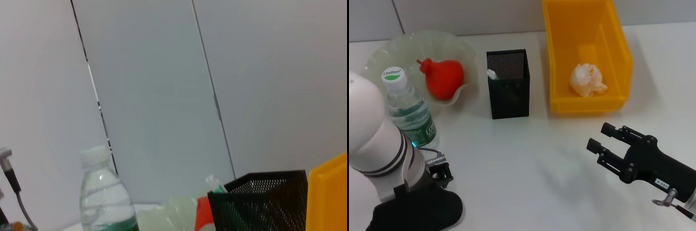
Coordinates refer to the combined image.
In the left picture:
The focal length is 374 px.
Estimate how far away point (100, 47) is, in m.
0.907
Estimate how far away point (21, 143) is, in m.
0.828
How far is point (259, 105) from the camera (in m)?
0.614
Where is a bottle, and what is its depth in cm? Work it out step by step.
Location: (112, 225)
Endpoints: (81, 218), (133, 206)
Size in pixels = √((133 - 81)² + (218 - 206)²) = 53 px
Real size ≈ 5.7 cm
Distance = focal length · real size / size in pixels = 374 · 5.7 / 53 = 40.2 cm
